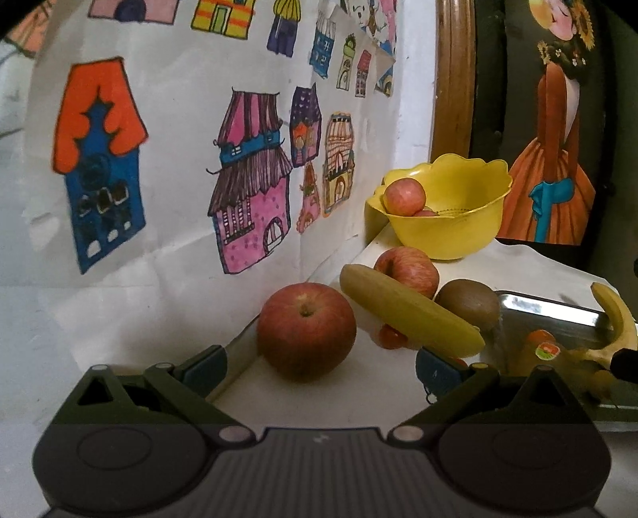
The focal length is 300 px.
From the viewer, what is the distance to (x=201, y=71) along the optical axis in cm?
10.6

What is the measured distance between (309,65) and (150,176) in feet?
0.49

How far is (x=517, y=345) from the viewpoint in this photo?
9.36 inches

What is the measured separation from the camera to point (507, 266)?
1.335 feet

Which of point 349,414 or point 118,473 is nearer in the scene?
point 118,473

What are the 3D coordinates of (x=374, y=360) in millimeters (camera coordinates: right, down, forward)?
(42, 66, 226)

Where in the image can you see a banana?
(411, 311)

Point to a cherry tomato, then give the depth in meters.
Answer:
[393,337], 0.232 meters

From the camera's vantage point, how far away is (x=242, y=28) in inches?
4.40

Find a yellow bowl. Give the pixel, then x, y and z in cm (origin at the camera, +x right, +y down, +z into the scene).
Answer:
(459,231), at (17.0, -5.5, 33.3)

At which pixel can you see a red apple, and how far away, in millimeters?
(306,331), 180 millimeters

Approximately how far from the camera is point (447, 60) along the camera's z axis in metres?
0.41

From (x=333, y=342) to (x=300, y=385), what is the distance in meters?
0.04

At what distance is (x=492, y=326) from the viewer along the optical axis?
0.24 metres

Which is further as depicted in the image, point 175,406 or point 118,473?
point 175,406

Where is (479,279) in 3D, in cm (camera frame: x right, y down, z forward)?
(21.7, 0.3, 36.4)

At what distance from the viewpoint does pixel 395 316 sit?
0.22 meters

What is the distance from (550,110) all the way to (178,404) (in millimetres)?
1063

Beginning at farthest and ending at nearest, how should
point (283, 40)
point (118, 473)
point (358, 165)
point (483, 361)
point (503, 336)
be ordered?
1. point (358, 165)
2. point (503, 336)
3. point (483, 361)
4. point (283, 40)
5. point (118, 473)

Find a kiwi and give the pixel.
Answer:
(469, 305)

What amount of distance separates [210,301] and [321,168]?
0.16 metres

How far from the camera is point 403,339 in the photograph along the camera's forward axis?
0.762 feet
